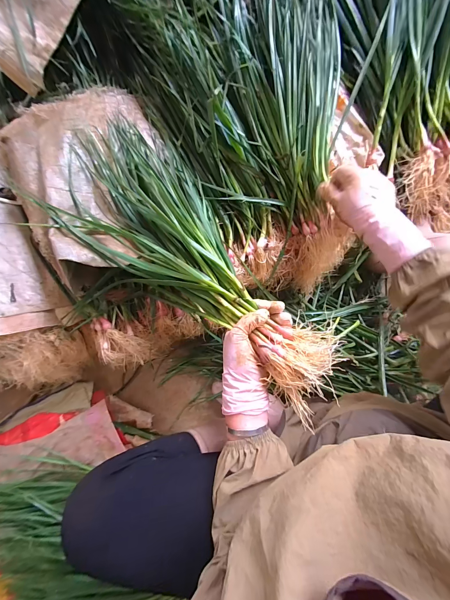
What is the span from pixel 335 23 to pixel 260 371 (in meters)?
0.678

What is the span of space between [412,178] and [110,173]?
59.7 cm

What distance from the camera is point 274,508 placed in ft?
0.751

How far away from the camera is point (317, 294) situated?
0.659 m

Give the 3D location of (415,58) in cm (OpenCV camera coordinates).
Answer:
(35.9, -45.3, 49.6)

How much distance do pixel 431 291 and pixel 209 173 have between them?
0.449m

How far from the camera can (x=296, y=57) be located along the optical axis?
489mm

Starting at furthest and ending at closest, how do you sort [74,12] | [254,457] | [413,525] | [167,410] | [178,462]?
[167,410] → [74,12] → [178,462] → [254,457] → [413,525]

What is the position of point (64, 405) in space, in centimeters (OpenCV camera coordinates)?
(-45.3, 29.9, 74.5)

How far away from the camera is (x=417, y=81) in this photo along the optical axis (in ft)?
1.659

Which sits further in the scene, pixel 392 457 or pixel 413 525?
pixel 392 457

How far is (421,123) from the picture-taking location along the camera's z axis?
1.714 feet

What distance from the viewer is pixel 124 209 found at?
52.2 cm

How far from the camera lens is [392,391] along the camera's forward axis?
1.807 feet

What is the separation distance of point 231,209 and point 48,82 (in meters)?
0.480

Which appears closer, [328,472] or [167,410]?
[328,472]

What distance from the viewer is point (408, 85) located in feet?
1.705

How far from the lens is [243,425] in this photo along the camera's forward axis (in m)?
0.361

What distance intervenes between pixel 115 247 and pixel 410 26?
688 millimetres

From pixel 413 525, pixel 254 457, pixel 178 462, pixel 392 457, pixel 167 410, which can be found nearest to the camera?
pixel 413 525

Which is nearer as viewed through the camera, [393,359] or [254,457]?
[254,457]

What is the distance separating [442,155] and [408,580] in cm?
68.7

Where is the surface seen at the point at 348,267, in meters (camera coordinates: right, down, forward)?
(0.300, -0.080, 0.642)
